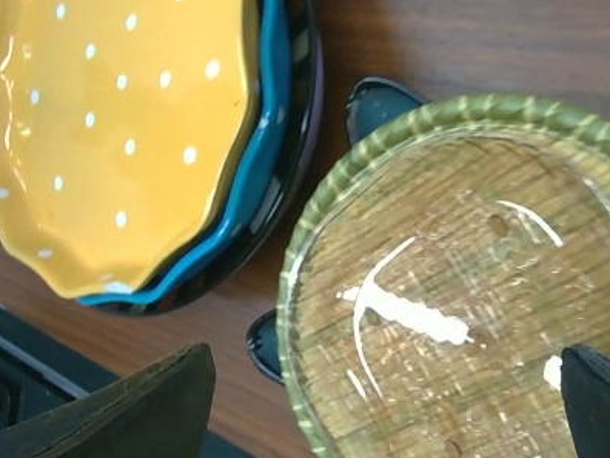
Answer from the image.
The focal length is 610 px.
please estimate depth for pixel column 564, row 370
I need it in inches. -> 5.5 in or so.
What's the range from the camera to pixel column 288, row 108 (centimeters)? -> The depth is 26.2 cm.
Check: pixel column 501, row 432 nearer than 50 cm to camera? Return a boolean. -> True
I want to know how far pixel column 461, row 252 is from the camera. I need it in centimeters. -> 23.1 cm from the camera.
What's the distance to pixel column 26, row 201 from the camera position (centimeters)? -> Estimated at 34.0 cm.
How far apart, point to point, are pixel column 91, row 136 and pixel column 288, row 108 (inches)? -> I get 4.3 in.
